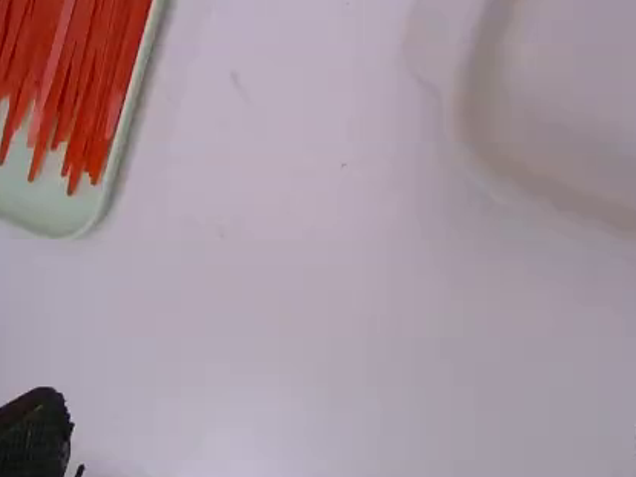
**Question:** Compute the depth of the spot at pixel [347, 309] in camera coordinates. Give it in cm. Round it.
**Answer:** 33 cm.

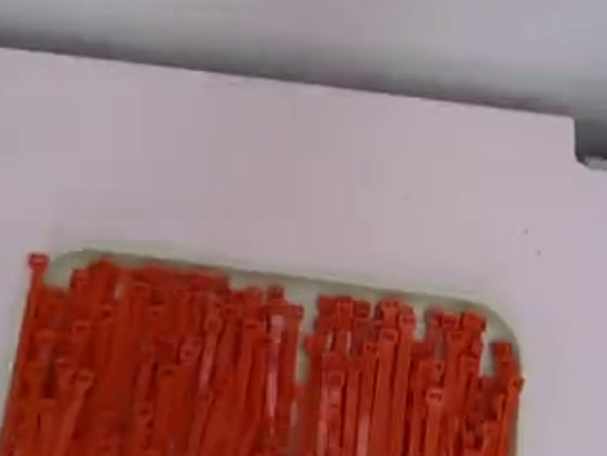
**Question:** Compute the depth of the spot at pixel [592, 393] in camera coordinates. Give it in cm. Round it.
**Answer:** 41 cm.

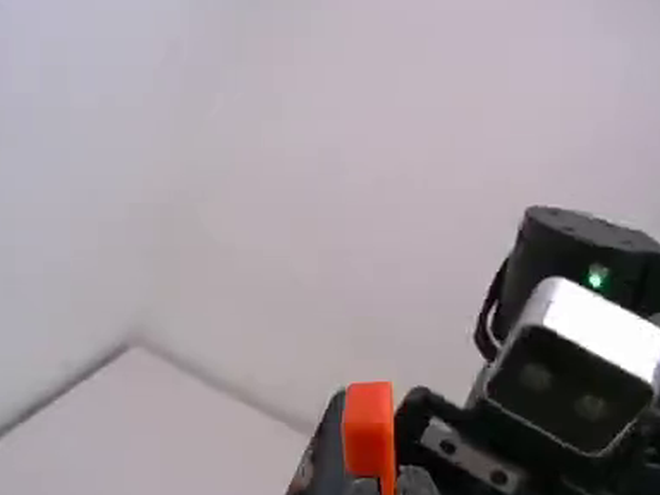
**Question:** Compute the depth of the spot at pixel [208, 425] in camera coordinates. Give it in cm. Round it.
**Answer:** 96 cm.

